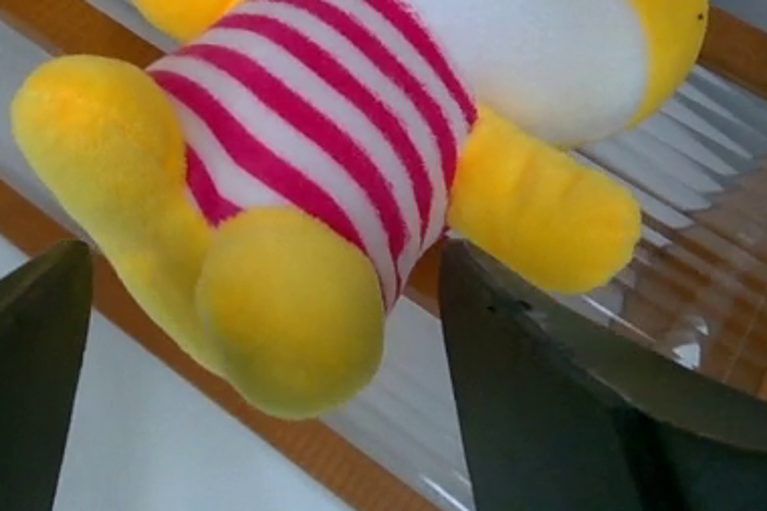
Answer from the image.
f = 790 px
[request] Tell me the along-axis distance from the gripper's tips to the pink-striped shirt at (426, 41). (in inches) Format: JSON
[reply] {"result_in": 1.9}
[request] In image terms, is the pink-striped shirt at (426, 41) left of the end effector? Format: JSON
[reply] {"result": false}
